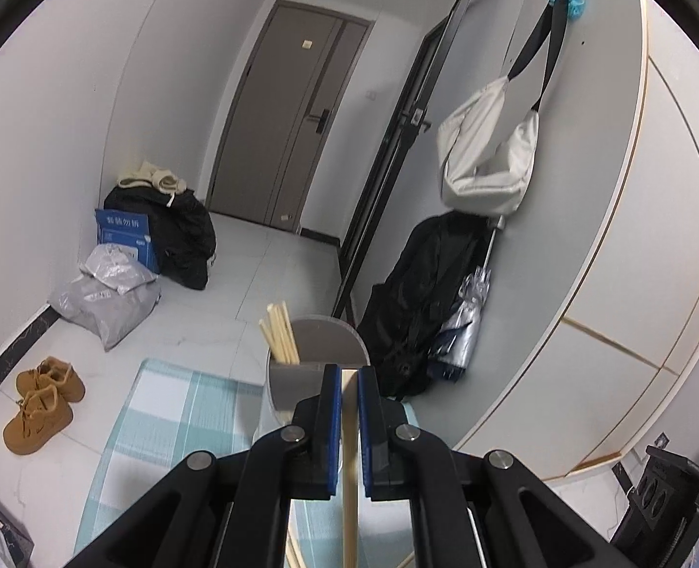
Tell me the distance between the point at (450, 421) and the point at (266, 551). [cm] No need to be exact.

roughly 60 centimeters

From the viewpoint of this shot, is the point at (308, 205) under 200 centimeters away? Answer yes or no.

no

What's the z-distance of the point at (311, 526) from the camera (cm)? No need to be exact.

roughly 25 centimeters

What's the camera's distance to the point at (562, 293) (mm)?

roughly 372 millimeters

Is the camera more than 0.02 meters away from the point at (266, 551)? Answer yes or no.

yes

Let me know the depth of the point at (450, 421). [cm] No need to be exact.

roughly 55 centimeters

